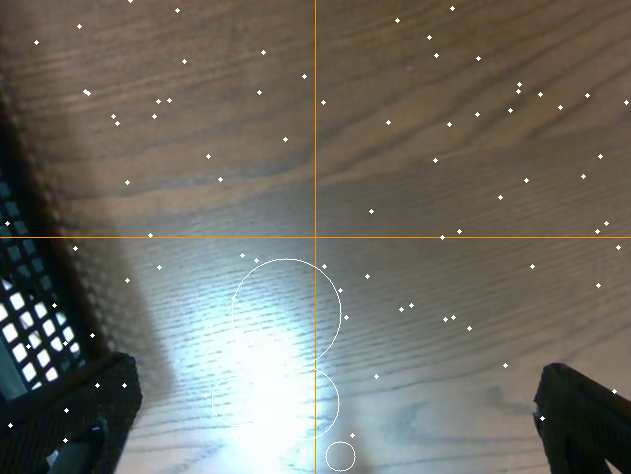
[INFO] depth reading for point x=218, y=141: 27.8 cm
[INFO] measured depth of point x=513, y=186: 28.4 cm
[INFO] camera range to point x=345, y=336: 31.2 cm
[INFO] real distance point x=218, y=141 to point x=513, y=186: 19.9 cm
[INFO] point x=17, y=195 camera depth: 27.4 cm
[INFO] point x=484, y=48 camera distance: 26.2 cm
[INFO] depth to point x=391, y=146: 27.8 cm
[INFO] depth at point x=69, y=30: 26.1 cm
